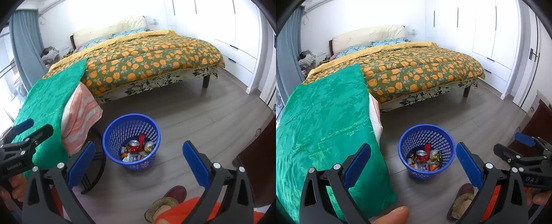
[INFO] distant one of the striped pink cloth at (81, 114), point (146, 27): Point (146, 27).
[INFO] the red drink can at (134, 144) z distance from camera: 0.542 m.
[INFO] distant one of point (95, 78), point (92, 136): Point (92, 136).
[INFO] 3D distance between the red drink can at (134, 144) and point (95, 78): 0.446 m.
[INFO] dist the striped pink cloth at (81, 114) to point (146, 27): 2.456 m.
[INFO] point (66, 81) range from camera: 0.486 m.
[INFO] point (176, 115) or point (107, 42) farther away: Point (107, 42).
